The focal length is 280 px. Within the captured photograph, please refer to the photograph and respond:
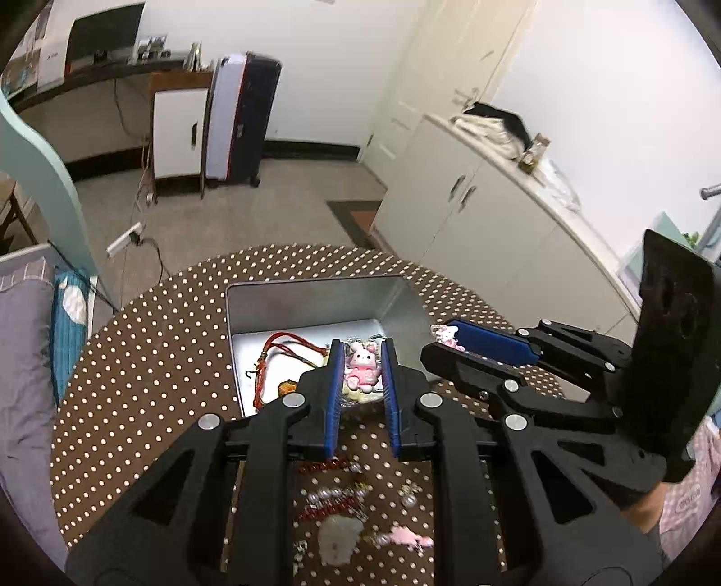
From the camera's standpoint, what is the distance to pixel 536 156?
942 mm

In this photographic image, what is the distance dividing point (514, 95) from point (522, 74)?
148mm

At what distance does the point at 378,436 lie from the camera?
194 millimetres

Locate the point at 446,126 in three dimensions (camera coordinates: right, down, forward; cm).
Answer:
(35.6, -64.0, 101.7)

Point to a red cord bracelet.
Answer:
[271, 356]

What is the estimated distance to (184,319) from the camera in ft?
0.658

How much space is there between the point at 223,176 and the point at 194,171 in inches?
8.40

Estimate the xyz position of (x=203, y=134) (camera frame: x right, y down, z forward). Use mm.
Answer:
(-770, -697, 1059)

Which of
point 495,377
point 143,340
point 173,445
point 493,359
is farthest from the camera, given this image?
point 143,340

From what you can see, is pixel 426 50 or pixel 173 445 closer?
pixel 173 445

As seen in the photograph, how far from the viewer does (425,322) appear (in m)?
0.207

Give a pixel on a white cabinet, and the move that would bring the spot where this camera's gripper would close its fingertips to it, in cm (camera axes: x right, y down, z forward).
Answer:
(496, 217), offset (48.9, -26.0, 79.1)

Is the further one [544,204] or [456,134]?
[456,134]

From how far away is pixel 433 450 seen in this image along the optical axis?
0.207ft

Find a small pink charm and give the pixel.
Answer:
[447, 337]

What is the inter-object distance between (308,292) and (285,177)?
1755 mm

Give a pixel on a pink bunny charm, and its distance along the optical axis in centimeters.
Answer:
[362,366], 11.9 centimeters

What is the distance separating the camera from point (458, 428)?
64mm

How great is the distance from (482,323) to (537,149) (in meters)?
1.038

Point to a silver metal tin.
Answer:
(271, 311)

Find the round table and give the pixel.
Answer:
(149, 361)

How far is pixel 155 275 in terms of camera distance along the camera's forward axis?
0.921 meters

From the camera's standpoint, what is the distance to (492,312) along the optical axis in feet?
1.131
